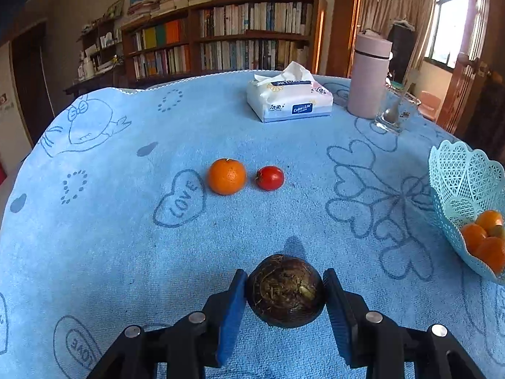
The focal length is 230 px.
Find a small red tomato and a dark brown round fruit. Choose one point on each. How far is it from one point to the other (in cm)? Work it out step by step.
Small red tomato: pixel (270, 177), depth ≈ 22.2 cm
Dark brown round fruit: pixel (286, 291), depth ≈ 10.0 cm
Gap across the image ≈ 7.5 cm
Depth gap = 22.2 − 10.0 = 12.2 cm
Total distance = √(gap across the image² + depth gap²) = √(7.5² + 12.2²) = 14.3 cm
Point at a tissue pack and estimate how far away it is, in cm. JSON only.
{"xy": [289, 97], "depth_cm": 30.8}
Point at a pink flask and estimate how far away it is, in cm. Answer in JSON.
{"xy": [369, 75], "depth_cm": 30.9}
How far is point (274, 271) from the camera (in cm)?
10.6
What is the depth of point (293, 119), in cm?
33.4
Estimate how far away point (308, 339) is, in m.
0.14
